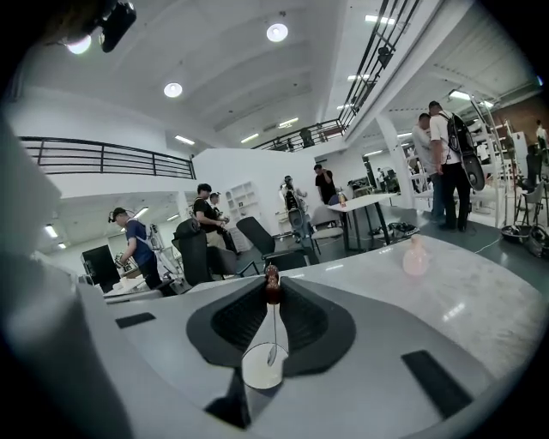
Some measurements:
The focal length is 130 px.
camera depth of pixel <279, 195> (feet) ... 11.6
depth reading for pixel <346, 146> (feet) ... 13.6
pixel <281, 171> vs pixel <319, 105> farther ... pixel <319, 105>
